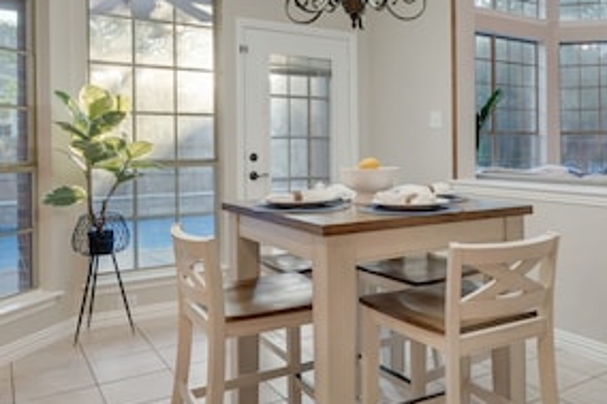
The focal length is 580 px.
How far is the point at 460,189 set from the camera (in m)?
3.73

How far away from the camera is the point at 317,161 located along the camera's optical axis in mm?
4568

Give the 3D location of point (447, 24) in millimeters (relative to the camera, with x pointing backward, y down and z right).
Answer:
(-3765, -1221, 996)

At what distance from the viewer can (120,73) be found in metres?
3.93

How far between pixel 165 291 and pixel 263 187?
38.2 inches

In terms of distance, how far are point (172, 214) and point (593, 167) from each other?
17.0 ft

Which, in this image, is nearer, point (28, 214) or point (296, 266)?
point (296, 266)

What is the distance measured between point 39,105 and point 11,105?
0.15 metres

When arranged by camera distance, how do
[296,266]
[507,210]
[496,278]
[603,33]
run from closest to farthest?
[496,278] → [507,210] → [296,266] → [603,33]

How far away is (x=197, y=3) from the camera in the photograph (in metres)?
4.13

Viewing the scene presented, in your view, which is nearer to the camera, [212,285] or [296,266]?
[212,285]

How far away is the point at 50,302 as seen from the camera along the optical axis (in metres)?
3.60

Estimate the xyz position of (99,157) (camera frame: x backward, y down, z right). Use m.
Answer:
(-3.36, -0.27, -1.10)

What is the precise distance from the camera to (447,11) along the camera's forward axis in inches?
148

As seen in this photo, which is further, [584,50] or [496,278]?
[584,50]

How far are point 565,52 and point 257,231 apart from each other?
5.83 m

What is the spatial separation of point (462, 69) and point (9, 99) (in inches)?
108

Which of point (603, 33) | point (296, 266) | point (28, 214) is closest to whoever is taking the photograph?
point (296, 266)

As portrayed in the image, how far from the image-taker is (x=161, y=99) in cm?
406

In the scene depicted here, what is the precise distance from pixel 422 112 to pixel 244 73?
131cm

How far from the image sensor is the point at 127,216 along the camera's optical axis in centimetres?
402

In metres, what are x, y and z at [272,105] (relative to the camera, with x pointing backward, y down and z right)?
(-4.34, -0.74, -0.21)

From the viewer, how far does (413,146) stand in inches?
166
